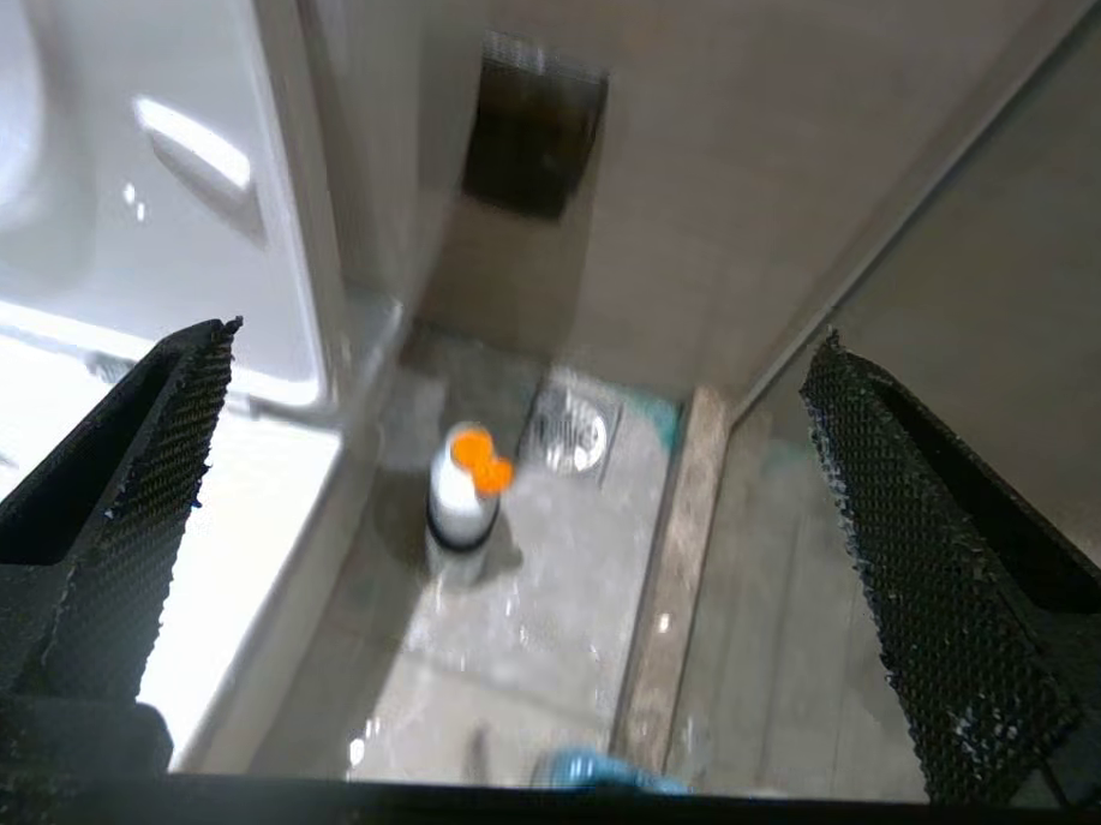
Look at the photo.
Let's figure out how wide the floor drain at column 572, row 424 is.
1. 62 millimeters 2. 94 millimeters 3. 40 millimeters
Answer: 2.
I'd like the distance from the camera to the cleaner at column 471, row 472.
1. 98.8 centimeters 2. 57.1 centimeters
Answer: 2.
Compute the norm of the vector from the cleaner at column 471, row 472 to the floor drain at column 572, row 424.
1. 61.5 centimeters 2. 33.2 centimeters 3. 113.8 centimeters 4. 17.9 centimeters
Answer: 2.
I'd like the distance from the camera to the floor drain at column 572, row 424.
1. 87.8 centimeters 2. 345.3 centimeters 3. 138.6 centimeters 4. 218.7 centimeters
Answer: 1.
